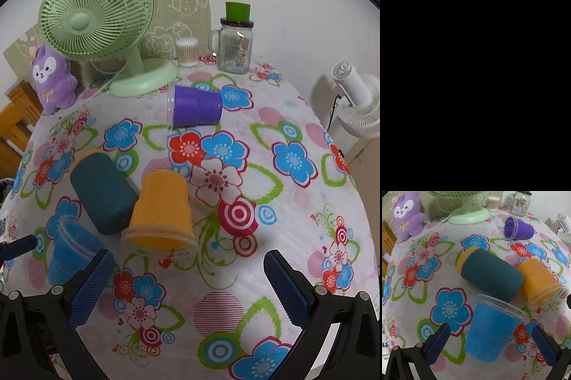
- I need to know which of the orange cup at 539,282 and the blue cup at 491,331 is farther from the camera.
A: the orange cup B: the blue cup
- A
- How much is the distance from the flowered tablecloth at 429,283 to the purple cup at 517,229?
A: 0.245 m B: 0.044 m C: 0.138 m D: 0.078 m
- A
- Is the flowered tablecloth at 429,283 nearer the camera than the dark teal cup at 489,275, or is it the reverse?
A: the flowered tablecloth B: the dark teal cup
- B
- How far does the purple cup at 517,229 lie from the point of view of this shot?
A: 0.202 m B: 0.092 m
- A
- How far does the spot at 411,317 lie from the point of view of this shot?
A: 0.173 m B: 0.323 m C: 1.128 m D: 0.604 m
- A
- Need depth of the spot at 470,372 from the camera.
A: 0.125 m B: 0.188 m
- A
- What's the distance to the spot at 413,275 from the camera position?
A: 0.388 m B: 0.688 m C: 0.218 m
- C
